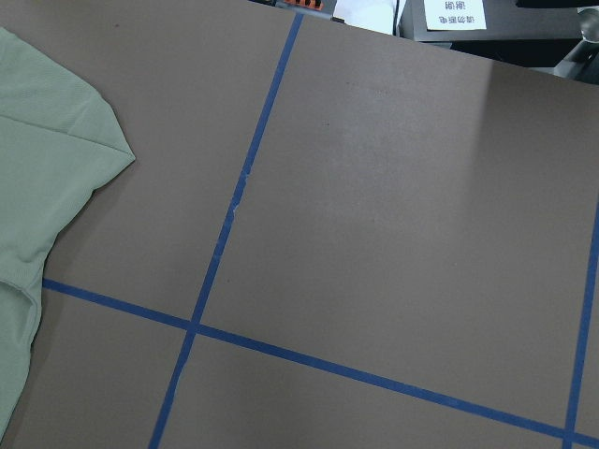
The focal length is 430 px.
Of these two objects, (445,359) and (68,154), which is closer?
(445,359)

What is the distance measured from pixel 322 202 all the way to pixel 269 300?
0.12 meters

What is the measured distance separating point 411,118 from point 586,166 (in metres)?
0.21

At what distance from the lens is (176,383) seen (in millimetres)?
447

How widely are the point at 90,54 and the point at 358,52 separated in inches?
12.99

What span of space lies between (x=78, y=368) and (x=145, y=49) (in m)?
0.38

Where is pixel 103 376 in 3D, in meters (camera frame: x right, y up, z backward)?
(-0.204, -0.159, -0.448)

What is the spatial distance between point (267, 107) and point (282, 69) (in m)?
0.05

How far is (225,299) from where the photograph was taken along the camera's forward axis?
0.47m

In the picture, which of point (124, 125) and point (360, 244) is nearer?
point (360, 244)

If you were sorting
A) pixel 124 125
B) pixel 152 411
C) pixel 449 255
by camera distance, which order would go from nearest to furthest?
1. pixel 152 411
2. pixel 449 255
3. pixel 124 125

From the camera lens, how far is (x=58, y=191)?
19.12 inches

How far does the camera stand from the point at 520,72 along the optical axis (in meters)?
0.52

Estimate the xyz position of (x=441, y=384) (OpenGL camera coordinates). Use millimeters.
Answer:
(145, -167, -447)

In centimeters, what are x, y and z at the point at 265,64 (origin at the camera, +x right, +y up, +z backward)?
(-4.3, 19.4, -52.7)

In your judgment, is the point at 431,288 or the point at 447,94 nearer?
the point at 431,288

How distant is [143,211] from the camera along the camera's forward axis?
1.597 feet

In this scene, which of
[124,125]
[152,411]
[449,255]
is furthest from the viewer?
[124,125]

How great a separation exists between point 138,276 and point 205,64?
0.27 metres

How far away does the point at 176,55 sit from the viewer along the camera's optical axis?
530mm

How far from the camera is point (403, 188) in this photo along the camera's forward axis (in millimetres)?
493

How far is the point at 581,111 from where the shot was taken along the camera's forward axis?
20.15 inches

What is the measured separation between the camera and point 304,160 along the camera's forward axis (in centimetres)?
50.0
